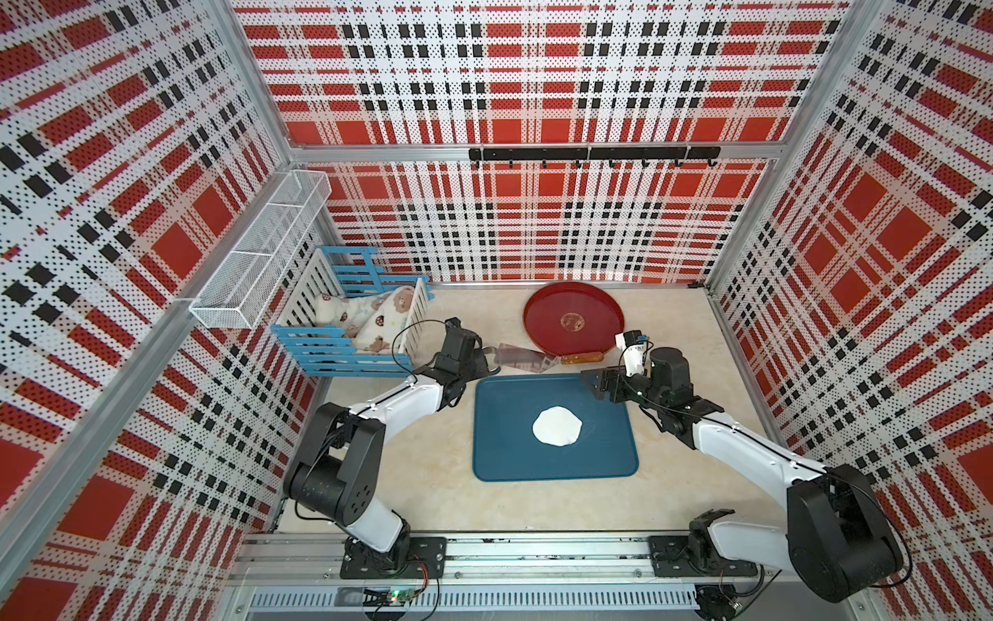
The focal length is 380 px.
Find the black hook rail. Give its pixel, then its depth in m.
(676, 154), 0.905 m
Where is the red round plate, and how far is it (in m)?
(561, 319), 1.144 m
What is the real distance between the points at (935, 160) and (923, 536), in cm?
61.7
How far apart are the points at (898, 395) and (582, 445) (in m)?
0.59
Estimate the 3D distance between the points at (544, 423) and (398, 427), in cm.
45.4
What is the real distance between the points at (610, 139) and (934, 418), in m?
0.81
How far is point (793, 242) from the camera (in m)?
0.93
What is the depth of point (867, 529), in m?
0.42
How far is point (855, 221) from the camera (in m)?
0.75
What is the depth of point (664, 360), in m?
0.67
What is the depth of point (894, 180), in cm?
67.3
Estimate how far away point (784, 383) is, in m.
0.96
